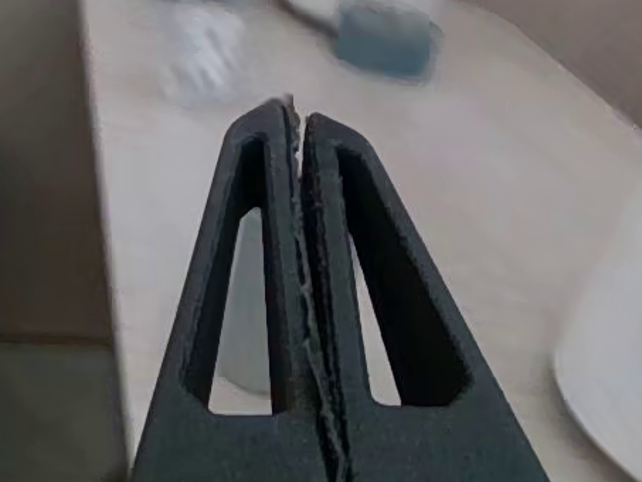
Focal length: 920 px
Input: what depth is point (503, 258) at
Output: 0.76 metres
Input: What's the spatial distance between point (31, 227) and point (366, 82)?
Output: 0.73 metres
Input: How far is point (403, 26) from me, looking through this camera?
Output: 1.07 metres
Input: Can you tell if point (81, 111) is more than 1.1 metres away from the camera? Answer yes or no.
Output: yes
